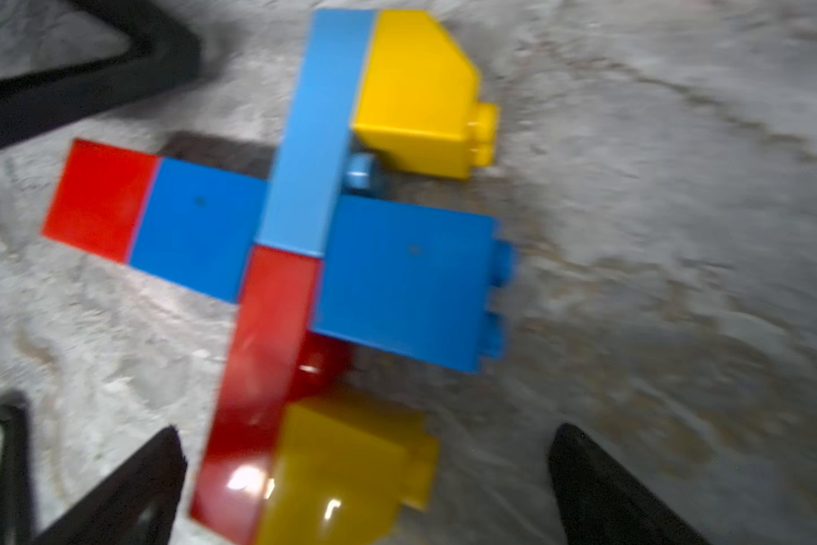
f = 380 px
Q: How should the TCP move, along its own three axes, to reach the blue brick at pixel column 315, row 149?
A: Left 0.015 meters, up 0.063 meters, forward 0.034 meters.
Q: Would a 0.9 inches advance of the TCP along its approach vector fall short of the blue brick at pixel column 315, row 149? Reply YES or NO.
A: YES.
